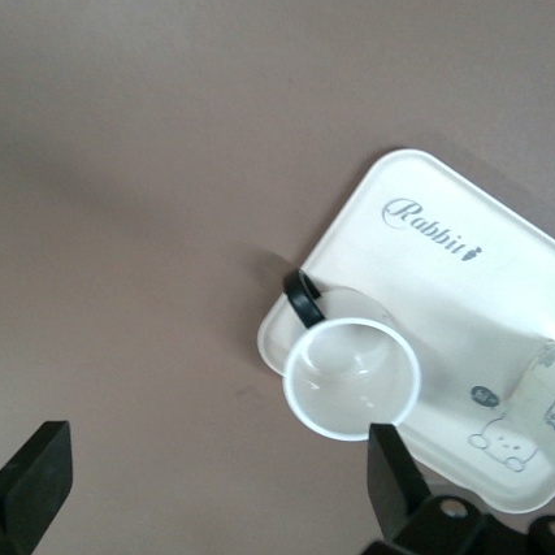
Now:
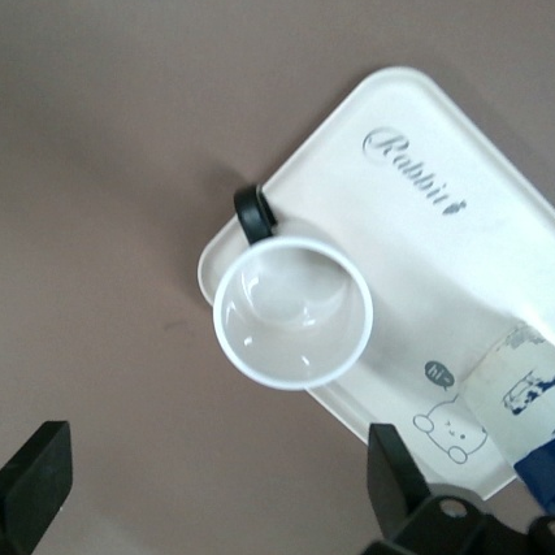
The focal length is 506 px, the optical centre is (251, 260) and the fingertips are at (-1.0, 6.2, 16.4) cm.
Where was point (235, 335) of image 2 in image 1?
[303, 397]
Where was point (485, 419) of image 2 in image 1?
[532, 433]
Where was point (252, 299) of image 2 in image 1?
[311, 360]
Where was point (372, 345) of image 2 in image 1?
[423, 383]
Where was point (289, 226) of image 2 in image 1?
[331, 295]
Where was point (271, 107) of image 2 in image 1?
[297, 197]
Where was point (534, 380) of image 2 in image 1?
out of view
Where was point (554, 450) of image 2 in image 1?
out of view
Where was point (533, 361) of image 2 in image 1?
out of view
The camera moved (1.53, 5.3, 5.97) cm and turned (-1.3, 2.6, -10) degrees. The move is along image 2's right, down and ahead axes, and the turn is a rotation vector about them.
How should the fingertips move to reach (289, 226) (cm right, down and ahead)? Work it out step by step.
Same point in image 1: (331, 295)
Lens distortion: small
Without the rotation = (331, 295) rotated by (1.3, -2.6, 10) degrees = (301, 295)
Parallax in y = 295 - 226 = 69 px
Pixels from centre = 295 - 260 = 35 px
Depth = (focal length · move down - pixels from centre · move ahead) / parallax = (506 · 5.3 - 35 · 5.97) / 69 = (2681.8 - 208.95) / 69 = 2472.85 / 69 = 35.8 cm
Right of the camera = (x - centre x) · depth / focal length = (289 - 251) · 35.8 / 506 = 2.7 cm
Down from the camera = (y - centre y) · depth / focal length = (226 - 260) · 35.8 / 506 = -2.4 cm
From the fingertips = (right, down, depth) - fingertips = (2.7, -2.4, 35.8) - (-1.0, 6.2, 16.4) = (3.7, -8.6, 19.4) cm
Between the fingers? no
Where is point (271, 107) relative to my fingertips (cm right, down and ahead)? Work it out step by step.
Same point in image 1: (297, 197)
Lens distortion: small
Without the rotation = (297, 197) rotated by (1.3, -2.6, 10) degrees = (285, 193)
Parallax in y = 193 - 107 = 86 px
Pixels from centre = 193 - 260 = -67 px
Depth = (focal length · move down - pixels from centre · move ahead) / parallax = (506 · 5.3 - (-67) · 5.97) / 86 = (2681.8 - (-399.99)) / 86 = 3081.79 / 86 = 35.8 cm
Right of the camera = (x - centre x) · depth / focal length = (271 - 251) · 35.8 / 506 = 1.4 cm
Down from the camera = (y - centre y) · depth / focal length = (107 - 260) · 35.8 / 506 = -10.8 cm
From the fingertips = (right, down, depth) - fingertips = (1.4, -10.8, 35.8) - (-1.0, 6.2, 16.4) = (2.4, -17.0, 19.4) cm
Between the fingers? no
